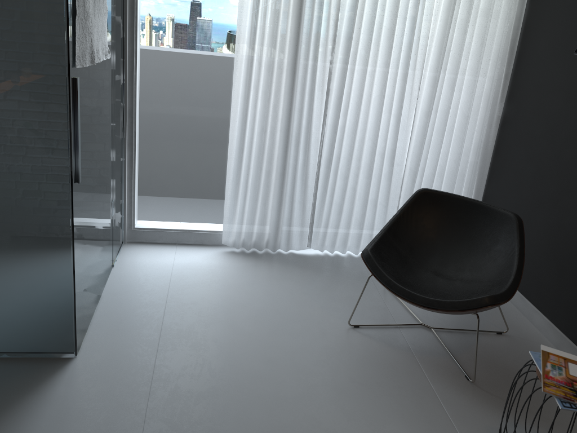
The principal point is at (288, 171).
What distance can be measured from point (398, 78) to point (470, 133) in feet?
2.15

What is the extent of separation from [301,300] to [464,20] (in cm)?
203

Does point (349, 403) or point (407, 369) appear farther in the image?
point (407, 369)

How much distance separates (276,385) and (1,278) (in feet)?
4.21

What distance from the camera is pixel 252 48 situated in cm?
301

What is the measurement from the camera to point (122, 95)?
3056 mm

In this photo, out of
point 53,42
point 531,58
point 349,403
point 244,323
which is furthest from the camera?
point 531,58

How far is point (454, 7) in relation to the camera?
309cm

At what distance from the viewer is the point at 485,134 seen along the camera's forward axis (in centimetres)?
347

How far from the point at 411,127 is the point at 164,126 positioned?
165 centimetres

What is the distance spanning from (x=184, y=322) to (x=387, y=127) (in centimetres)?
177

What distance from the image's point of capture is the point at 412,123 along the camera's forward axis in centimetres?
335

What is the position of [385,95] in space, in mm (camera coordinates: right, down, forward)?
(627, -500, 3230)

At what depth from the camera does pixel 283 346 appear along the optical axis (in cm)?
252

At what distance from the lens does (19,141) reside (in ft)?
6.44

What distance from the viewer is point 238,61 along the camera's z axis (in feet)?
10.1

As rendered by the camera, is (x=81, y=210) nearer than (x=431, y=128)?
Yes

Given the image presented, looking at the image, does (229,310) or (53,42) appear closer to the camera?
(53,42)

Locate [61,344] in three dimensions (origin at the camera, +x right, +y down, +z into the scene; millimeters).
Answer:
(-1033, 781, 2260)

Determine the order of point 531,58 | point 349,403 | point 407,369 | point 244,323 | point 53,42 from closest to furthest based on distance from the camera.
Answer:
point 53,42 < point 349,403 < point 407,369 < point 244,323 < point 531,58

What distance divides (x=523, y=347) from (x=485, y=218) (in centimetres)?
72

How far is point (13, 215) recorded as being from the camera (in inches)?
80.7

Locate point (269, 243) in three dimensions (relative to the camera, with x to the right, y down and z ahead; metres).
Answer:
(-0.14, 0.50, 3.52)
